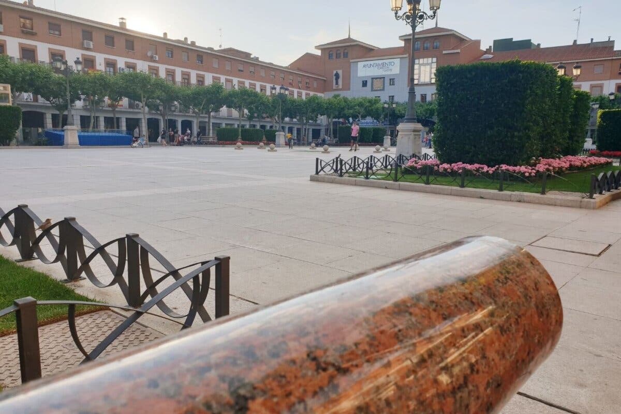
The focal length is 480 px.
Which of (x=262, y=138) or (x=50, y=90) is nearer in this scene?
(x=50, y=90)

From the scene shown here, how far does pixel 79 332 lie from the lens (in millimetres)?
3248

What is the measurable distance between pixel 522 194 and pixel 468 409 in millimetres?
9540

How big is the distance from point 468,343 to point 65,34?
53.0 m

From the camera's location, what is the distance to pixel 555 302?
1424 millimetres

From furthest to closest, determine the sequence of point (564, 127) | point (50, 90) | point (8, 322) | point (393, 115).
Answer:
point (393, 115) > point (50, 90) > point (564, 127) > point (8, 322)

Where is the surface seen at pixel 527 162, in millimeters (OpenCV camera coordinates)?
(5670, -1156, 12477)

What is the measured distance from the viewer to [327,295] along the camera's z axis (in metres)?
1.03

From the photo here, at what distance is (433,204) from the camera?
30.2ft

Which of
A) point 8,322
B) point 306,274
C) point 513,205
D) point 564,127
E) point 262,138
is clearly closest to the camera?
point 8,322

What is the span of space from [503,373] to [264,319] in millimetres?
616

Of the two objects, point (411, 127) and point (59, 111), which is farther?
point (59, 111)

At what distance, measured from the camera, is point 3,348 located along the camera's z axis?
118 inches

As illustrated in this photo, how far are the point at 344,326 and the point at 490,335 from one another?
0.42 meters

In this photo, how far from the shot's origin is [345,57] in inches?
2965

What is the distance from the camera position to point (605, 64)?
58.7m

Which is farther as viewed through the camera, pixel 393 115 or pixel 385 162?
pixel 393 115

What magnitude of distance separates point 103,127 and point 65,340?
5096 centimetres

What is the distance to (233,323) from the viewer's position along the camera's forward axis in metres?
0.90

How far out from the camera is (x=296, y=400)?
76cm

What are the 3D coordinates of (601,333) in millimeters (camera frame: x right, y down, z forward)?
(2014, 873, 3311)

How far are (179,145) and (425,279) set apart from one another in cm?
4585

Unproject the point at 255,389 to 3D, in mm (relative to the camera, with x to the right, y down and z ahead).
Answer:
(-85, 283, 739)
